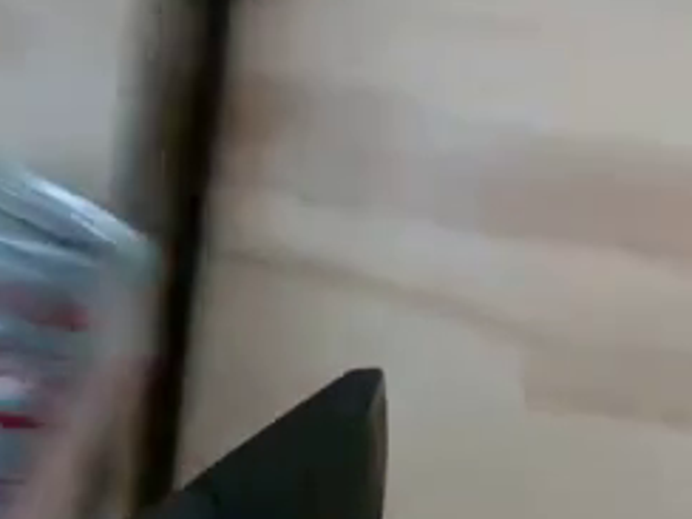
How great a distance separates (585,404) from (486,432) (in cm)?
2.6

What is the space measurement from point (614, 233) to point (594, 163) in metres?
0.018

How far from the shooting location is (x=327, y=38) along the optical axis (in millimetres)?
232

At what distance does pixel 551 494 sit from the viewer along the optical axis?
224 millimetres

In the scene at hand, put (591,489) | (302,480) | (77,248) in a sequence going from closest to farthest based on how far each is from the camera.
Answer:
(302,480)
(77,248)
(591,489)

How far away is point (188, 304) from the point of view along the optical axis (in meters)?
0.238

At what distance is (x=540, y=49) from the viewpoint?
8.70 inches

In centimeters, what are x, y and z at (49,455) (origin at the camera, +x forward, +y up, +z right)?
(16.3, -3.2, -4.7)

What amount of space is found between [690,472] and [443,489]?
0.202 feet

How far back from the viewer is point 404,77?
229 mm

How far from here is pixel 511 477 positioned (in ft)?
0.741

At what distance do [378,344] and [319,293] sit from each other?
0.020 m

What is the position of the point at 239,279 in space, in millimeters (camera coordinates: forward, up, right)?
(239, -5, -25)

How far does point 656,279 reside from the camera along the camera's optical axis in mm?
216

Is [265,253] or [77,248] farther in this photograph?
[265,253]

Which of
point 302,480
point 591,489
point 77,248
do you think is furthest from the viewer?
point 591,489

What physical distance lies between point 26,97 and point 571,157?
0.395 ft

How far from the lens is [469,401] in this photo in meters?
0.228

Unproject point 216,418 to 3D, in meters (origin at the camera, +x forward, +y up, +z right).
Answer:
(0.239, -0.039, -0.030)

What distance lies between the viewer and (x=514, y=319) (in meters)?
0.225

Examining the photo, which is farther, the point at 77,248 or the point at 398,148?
the point at 398,148

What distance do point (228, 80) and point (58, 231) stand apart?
8.8 cm
